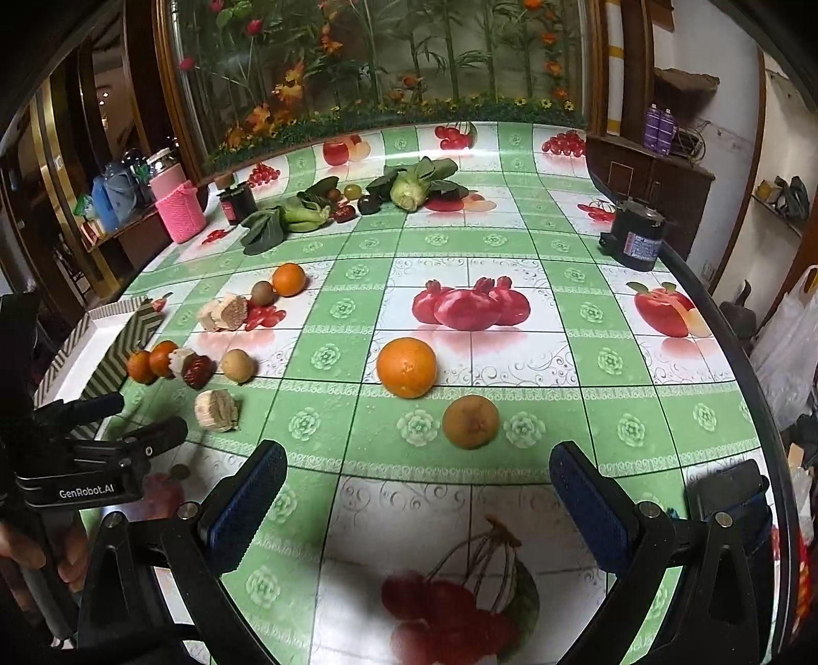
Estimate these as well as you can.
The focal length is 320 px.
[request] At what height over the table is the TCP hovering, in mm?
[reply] The drop is 32 millimetres.
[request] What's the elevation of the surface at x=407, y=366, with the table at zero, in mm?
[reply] It's 26 millimetres up.
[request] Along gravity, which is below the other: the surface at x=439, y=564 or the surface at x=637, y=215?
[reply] It's the surface at x=439, y=564.
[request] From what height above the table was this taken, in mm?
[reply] It's 152 millimetres up.
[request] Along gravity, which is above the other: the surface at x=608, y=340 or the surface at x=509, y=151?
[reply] It's the surface at x=509, y=151.
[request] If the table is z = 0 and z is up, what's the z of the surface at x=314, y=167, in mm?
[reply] It's 30 millimetres up.
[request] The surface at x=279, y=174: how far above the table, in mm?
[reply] Its height is 32 millimetres.
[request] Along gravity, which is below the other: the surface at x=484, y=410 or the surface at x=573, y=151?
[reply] It's the surface at x=484, y=410.
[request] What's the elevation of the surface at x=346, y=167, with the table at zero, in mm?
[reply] It's 21 millimetres up.
